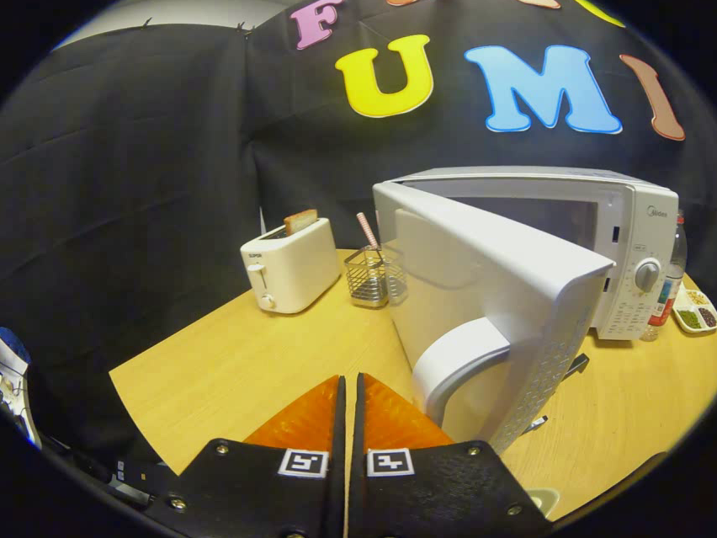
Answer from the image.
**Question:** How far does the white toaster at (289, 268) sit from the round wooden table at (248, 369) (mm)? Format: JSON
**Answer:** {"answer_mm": 217}

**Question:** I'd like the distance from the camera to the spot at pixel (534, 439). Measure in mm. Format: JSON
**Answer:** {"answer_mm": 180}

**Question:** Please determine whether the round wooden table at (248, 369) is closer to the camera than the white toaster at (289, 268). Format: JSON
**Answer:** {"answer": true}

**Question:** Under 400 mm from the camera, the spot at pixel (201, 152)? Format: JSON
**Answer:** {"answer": false}

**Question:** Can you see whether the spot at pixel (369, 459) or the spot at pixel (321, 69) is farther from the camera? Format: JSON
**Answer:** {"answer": "spot at pixel (321, 69)"}

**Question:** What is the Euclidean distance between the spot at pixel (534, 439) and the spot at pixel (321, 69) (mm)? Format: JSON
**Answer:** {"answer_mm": 1103}

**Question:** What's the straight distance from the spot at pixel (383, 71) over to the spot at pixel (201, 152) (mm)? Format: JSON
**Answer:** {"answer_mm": 657}

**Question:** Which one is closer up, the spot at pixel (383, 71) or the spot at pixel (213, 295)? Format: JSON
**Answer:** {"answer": "spot at pixel (383, 71)"}

